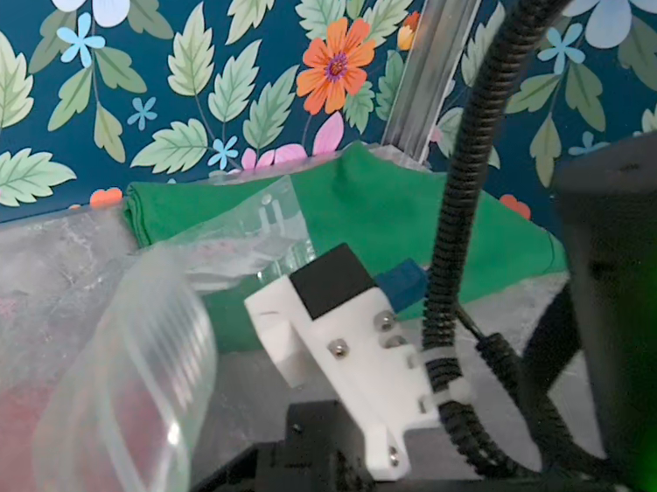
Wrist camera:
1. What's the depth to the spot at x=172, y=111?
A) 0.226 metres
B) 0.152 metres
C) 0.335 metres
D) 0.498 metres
D
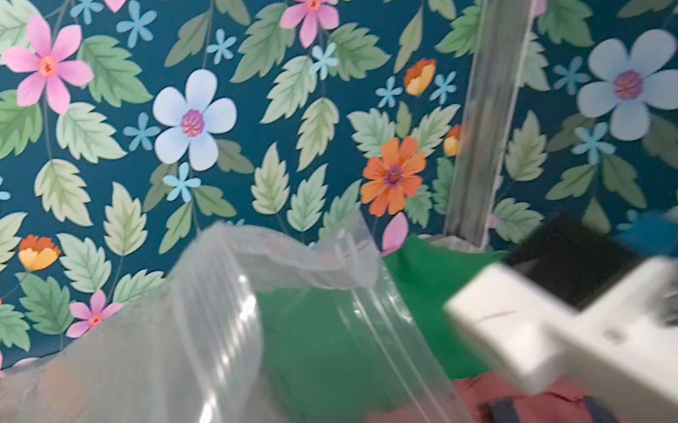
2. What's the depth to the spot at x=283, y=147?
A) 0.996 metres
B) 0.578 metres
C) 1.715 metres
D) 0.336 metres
B
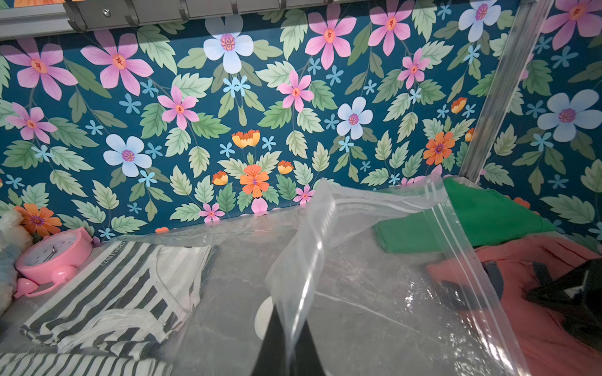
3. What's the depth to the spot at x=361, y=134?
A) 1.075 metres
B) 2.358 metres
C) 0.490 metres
C
